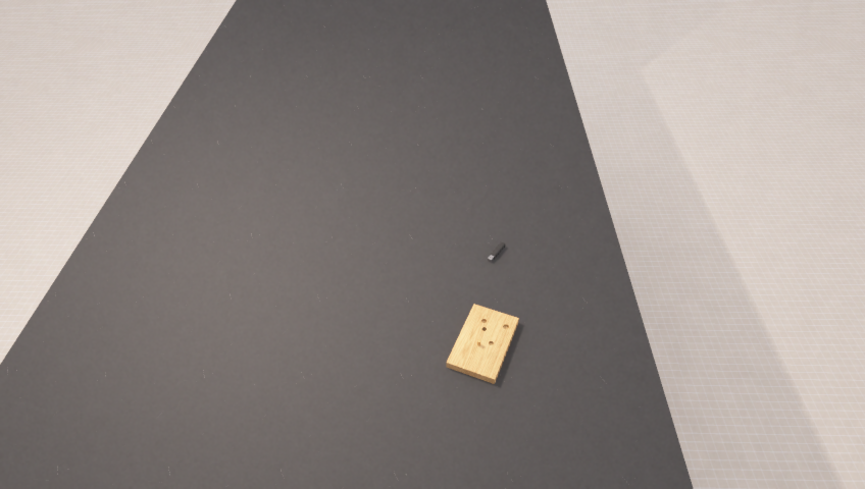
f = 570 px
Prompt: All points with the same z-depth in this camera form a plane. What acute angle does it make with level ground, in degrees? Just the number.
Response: 45

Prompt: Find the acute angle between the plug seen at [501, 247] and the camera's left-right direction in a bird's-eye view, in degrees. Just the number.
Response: 55

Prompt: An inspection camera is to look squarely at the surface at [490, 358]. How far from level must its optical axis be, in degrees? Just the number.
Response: 90

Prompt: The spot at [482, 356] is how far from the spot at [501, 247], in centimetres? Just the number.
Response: 26.7

